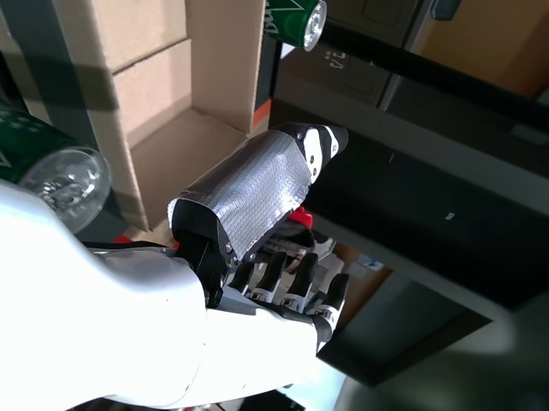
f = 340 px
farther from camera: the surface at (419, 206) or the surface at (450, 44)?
surface at (419, 206)
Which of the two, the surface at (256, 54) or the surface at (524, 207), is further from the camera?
surface at (524, 207)
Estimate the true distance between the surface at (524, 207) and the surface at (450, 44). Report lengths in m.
1.10
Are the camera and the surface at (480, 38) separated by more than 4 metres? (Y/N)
N
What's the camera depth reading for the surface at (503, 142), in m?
2.02
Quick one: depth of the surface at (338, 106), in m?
2.33
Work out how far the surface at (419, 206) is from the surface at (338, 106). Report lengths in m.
1.05
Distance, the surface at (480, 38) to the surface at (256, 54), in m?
2.11
